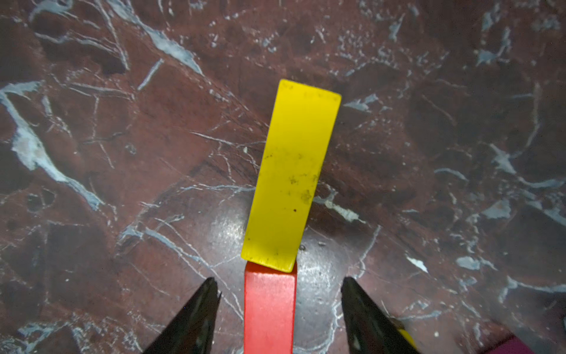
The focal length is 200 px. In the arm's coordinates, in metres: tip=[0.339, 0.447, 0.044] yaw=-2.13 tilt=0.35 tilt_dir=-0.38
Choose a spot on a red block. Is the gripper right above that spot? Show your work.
Red block: pixel (269, 309)
Going straight down, the gripper lands at: (281, 269)
Gap right in the picture ≈ -0.007 m
Gap up in the picture ≈ -0.023 m
Picture right, in the arm's axes = (cos(yaw), sin(yaw)) = (cos(-2.13), sin(-2.13)) = (-0.531, -0.848)
Picture up, in the arm's axes = (-sin(yaw), cos(yaw)) = (0.848, -0.531)
Move = gap right * picture right + gap up * picture up = -0.007 * (-0.531, -0.848) + (-0.023) * (0.848, -0.531) = (-0.016, 0.018) m
Goal = tip + move = (0.339, 0.447) + (-0.016, 0.018) = (0.323, 0.465) m
Distance to move = sqrt((-0.016)^2 + 0.018^2) = 0.024 m
Lined up (within 0.02 m)? 0.024 >= 0.02, so no
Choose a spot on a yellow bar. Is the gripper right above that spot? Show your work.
Yellow bar: pixel (291, 175)
Going straight down, the gripper lands at: (281, 269)
Gap right in the picture ≈ 0.005 m
Gap up in the picture ≈ 0.049 m
Picture right, in the arm's axes = (cos(yaw), sin(yaw)) = (cos(-2.13), sin(-2.13)) = (-0.531, -0.848)
Picture up, in the arm's axes = (-sin(yaw), cos(yaw)) = (0.848, -0.531)
Move = gap right * picture right + gap up * picture up = 0.005 * (-0.531, -0.848) + 0.049 * (0.848, -0.531) = (0.039, -0.030) m
Goal = tip + move = (0.339, 0.447) + (0.039, -0.030) = (0.378, 0.417) m
Distance to move = sqrt(0.039^2 + (-0.030)^2) = 0.049 m
Lined up (within 0.02 m)? 0.049 >= 0.02, so no
